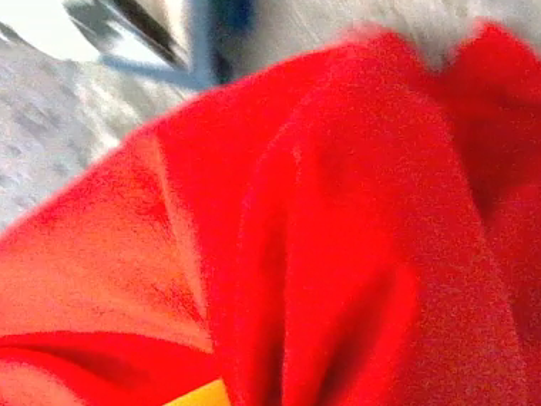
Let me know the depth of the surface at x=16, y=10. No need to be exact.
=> about 349mm
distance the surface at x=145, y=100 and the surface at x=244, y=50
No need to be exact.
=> about 152mm
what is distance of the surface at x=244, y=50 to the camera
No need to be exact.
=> about 337mm
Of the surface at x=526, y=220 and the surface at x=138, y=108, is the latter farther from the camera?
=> yep
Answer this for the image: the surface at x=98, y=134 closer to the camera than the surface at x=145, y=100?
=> nope
